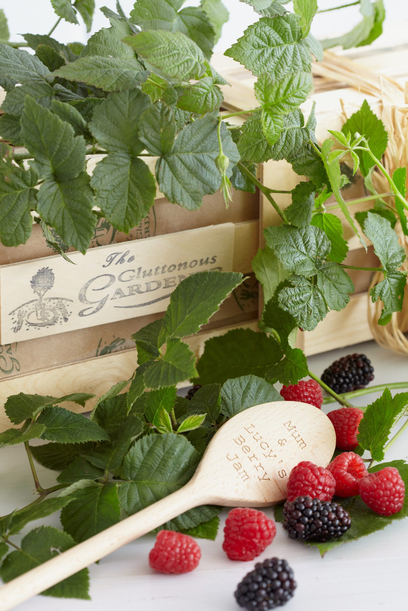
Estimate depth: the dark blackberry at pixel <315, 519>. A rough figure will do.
Roughly 399 mm.
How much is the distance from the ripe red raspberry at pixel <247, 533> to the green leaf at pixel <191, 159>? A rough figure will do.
Roughly 166 mm.
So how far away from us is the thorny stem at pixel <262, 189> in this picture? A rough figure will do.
Roughly 486 mm.
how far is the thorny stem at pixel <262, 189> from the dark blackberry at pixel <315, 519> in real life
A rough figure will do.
Roughly 178 mm.
